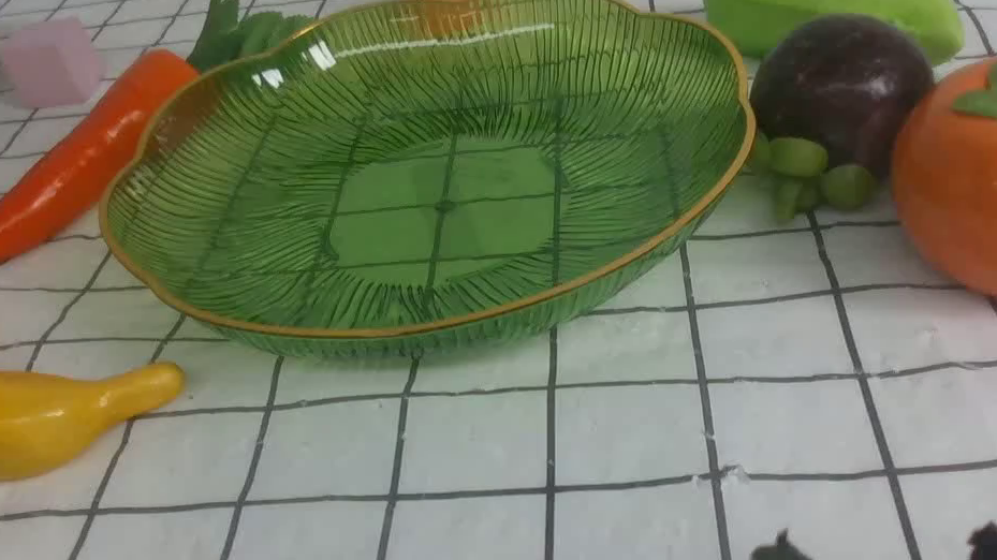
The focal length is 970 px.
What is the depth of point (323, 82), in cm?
45.9
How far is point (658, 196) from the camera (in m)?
0.378
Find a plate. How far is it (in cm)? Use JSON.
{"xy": [443, 322], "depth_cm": 29.4}
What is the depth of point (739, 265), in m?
0.347
